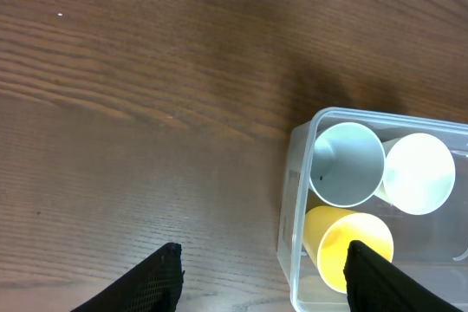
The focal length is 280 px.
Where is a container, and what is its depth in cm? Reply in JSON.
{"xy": [464, 243], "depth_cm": 39.2}
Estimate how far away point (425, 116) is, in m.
0.371
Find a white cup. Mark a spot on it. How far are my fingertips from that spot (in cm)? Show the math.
Where the fingertips would meet: at (255, 255), depth ≈ 9.5 cm
White cup: at (348, 152), depth ≈ 31.1 cm
Forward = object depth - fingertip depth = 31.1 - 9.5 = 21.6 cm
Right of the fingertips ≈ 10.1 cm
Down from the fingertips ≈ -3.7 cm
Total distance = √(forward² + right² + down²) = √(21.6² + 10.1² + (-3.7)²) = 24.1 cm
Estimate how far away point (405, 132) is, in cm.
28.7
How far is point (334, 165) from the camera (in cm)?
33.9
